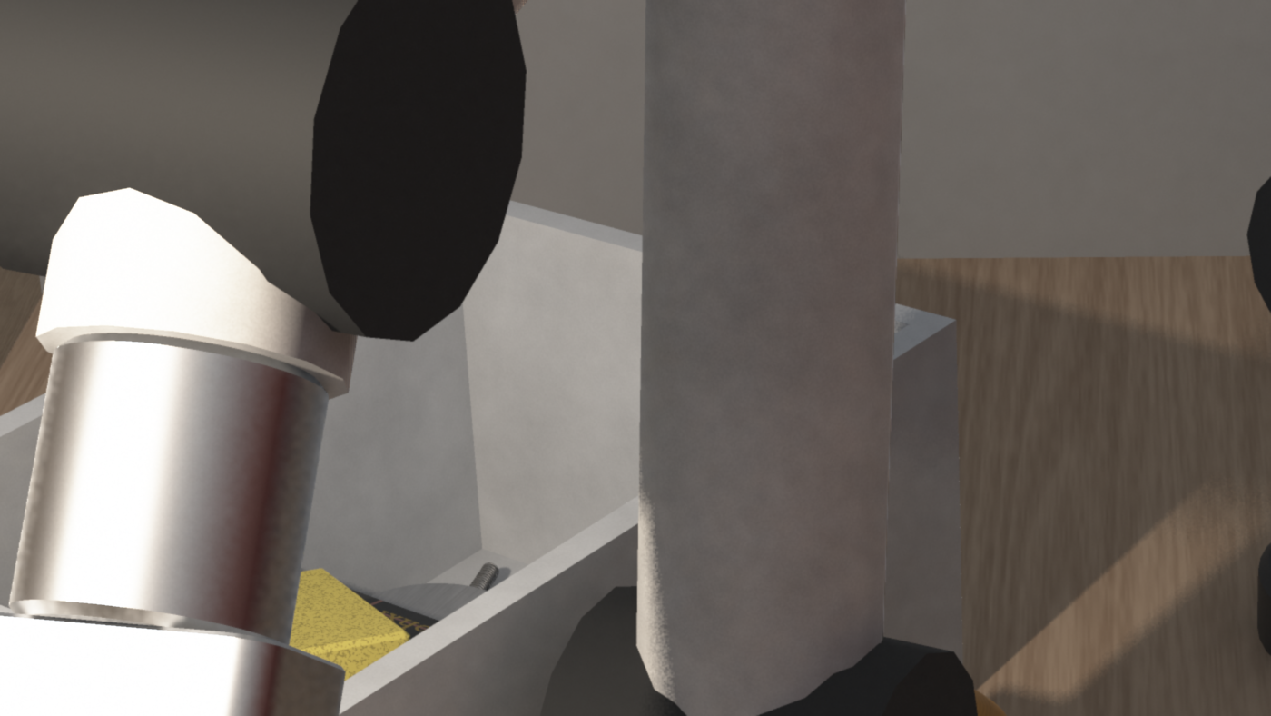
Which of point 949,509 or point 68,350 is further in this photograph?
point 949,509

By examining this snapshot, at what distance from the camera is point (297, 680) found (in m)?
0.971

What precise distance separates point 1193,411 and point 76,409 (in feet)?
3.008

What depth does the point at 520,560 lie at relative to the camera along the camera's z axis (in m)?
1.698

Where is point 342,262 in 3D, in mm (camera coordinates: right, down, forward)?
(-74, -24, 977)

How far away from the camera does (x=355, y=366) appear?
5.291ft

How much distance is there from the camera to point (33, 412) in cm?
147.4

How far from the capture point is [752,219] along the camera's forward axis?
1201 mm

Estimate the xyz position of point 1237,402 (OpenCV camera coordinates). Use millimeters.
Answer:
(282, 21, 1812)

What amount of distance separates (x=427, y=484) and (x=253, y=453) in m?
0.690

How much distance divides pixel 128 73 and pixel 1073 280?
40.46 inches

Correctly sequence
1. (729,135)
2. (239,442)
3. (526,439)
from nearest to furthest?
(239,442)
(729,135)
(526,439)

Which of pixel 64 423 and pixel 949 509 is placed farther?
pixel 949 509

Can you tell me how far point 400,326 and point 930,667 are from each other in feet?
1.065

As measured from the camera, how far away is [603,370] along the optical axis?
5.318ft

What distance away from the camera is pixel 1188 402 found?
181.5cm

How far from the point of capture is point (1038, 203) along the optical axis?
1961 millimetres

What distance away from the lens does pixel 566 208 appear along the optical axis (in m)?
1.989

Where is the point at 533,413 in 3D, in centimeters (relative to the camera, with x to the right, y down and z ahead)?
(-4.4, 2.4, 165.8)

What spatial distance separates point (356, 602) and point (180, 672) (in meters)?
0.414

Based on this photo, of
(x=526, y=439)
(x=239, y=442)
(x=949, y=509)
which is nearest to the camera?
(x=239, y=442)

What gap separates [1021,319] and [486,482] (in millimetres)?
342

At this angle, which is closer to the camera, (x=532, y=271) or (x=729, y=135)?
(x=729, y=135)
